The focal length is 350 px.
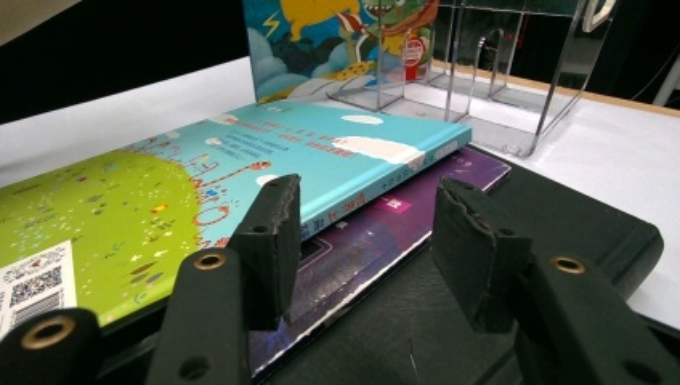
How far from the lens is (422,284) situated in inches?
5.98

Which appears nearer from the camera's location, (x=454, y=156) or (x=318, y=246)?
(x=318, y=246)

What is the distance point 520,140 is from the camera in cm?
31.2

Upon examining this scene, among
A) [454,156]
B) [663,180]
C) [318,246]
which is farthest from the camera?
[663,180]

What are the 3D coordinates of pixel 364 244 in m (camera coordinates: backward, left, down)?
(-0.163, -0.012, 0.024)

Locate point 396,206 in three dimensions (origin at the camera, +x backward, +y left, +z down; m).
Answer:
(-0.183, -0.030, 0.007)

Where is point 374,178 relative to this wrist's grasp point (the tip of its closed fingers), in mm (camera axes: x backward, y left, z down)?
(-63, -9, -13)

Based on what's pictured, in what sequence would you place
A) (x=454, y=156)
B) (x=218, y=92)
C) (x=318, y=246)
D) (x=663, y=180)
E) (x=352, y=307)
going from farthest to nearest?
1. (x=218, y=92)
2. (x=663, y=180)
3. (x=454, y=156)
4. (x=318, y=246)
5. (x=352, y=307)

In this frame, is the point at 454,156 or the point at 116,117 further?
the point at 116,117

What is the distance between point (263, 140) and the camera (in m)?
0.254

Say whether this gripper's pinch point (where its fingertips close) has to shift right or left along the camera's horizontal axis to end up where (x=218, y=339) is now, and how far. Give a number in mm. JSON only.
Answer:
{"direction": "left", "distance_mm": 26}

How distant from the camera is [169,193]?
0.205 meters

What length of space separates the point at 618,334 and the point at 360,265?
4.22 inches

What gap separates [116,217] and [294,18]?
0.807 feet

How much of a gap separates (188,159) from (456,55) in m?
0.233

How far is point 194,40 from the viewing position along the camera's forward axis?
3.586 ft

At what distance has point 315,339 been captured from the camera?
0.134 metres

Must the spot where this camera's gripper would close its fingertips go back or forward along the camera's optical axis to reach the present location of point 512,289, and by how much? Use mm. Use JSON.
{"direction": "back", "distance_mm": 39}

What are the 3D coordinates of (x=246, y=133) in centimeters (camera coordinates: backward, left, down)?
(-27.3, 7.3, -4.6)

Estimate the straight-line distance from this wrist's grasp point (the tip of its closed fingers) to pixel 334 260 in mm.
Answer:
51

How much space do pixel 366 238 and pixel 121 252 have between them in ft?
0.376

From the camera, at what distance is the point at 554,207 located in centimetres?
18.6

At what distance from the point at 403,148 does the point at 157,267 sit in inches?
5.42

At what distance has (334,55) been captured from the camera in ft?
1.240

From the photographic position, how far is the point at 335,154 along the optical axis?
0.690 feet

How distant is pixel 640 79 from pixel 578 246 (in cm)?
178.6

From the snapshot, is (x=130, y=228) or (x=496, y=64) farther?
(x=496, y=64)
